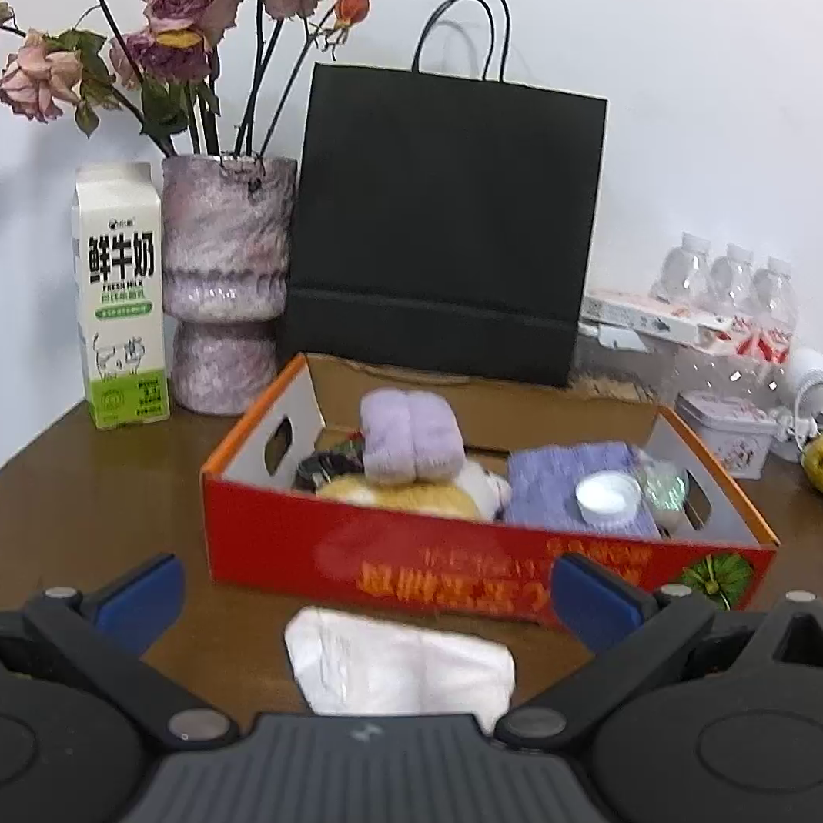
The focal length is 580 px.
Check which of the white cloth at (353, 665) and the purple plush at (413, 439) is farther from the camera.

The purple plush.

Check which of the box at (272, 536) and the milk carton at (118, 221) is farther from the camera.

The milk carton.

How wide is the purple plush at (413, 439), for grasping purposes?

5.1 cm.

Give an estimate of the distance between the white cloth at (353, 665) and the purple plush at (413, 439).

11.9 cm.

